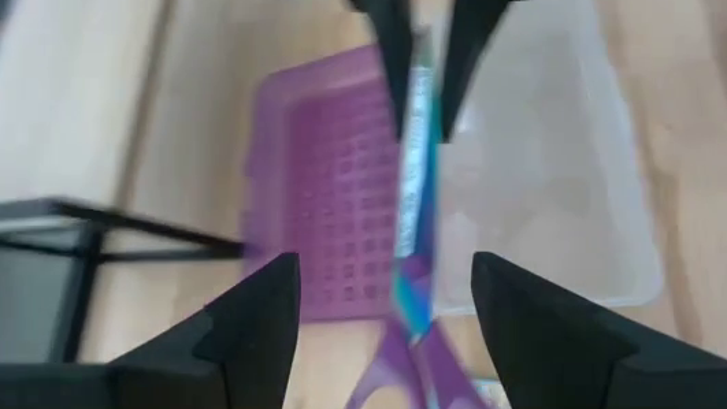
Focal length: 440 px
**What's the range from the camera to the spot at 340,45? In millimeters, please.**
Approx. 404mm

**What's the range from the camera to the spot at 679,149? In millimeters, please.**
Approx. 272mm

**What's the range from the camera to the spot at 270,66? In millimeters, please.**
Approx. 431mm

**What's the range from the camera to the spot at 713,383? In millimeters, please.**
Approx. 45mm

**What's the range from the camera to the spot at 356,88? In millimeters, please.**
Approx. 373mm

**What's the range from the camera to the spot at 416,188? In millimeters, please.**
Approx. 155mm

